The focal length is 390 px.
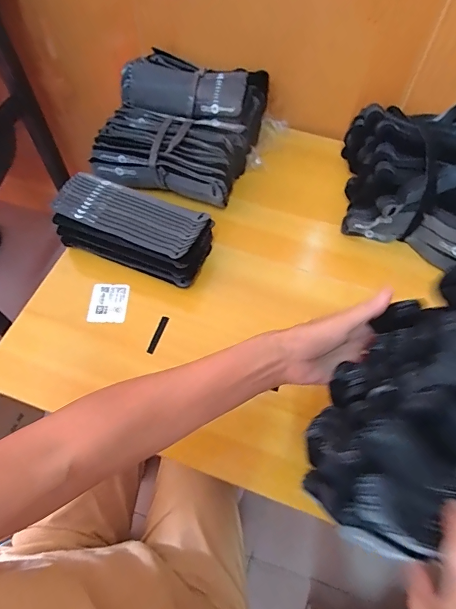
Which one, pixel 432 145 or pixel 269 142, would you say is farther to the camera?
pixel 269 142

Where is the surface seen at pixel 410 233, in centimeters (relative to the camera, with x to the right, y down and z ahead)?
(26.5, -10.3, 56.3)

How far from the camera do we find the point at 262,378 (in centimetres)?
35.1

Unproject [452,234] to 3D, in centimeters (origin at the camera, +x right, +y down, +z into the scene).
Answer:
(30.2, -9.4, 52.2)

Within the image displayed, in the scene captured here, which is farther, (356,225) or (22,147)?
(22,147)

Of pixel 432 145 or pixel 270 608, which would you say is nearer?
pixel 432 145

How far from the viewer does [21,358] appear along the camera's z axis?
0.500 m

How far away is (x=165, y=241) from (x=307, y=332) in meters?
0.232

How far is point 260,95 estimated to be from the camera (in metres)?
0.632

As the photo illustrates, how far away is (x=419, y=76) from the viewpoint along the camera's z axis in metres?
0.589

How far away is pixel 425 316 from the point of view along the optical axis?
1.068 ft

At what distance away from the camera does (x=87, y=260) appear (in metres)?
0.561

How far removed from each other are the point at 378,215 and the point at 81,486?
47.8 centimetres

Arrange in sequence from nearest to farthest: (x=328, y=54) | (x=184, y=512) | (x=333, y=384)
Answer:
(x=333, y=384)
(x=184, y=512)
(x=328, y=54)

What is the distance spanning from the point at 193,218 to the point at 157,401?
0.887 ft

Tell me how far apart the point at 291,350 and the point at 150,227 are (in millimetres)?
265

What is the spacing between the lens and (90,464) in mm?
291

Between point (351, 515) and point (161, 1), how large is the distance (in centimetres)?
108.2

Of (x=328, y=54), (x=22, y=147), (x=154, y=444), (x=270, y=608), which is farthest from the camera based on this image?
(x=22, y=147)

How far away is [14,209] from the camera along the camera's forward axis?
1237 millimetres

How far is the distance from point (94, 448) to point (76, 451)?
13 millimetres

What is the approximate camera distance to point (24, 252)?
122.9 centimetres

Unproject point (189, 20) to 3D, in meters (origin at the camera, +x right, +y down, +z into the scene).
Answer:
(-0.097, -0.705, 0.966)
